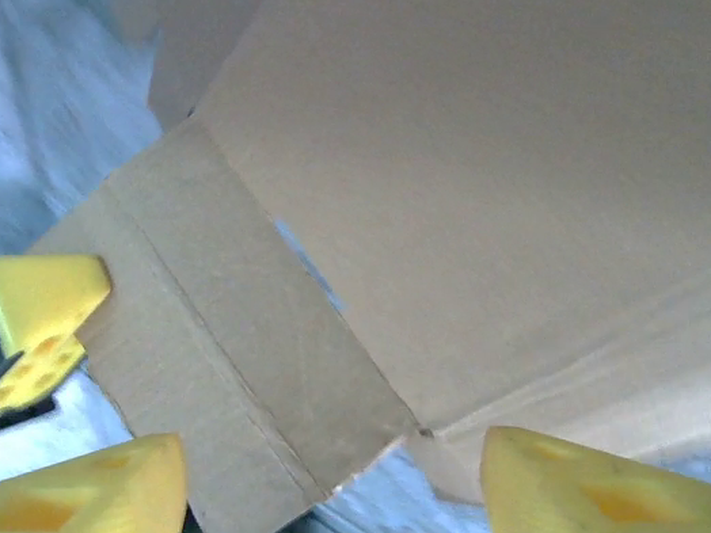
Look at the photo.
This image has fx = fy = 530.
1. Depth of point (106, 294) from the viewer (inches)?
7 inches.
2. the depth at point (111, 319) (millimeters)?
187 millimeters.
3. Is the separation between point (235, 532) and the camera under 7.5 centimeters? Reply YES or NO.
NO.
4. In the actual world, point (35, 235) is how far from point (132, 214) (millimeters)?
487 millimeters.
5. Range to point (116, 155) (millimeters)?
408 millimeters.
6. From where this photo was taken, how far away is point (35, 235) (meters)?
0.58 meters.
